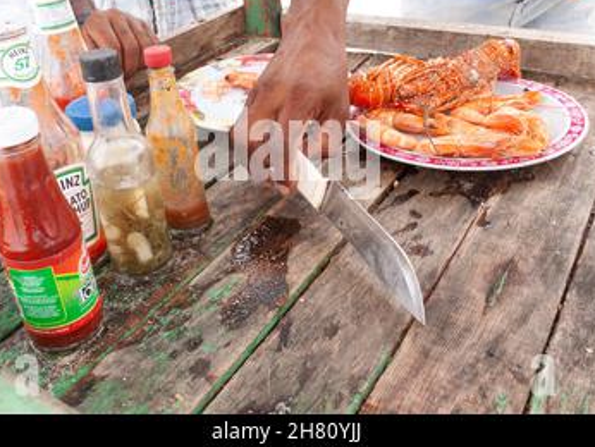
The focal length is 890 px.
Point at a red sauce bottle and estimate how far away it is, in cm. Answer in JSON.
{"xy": [38, 234], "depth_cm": 64.6}
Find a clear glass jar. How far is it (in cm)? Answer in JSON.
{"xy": [124, 172], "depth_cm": 72.0}
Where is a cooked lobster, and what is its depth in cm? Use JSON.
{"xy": [437, 79], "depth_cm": 107.5}
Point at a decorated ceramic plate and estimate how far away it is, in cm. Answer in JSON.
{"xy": [551, 114], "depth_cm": 97.6}
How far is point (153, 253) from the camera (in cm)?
76.0
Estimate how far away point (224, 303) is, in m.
0.734
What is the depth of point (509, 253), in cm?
77.4
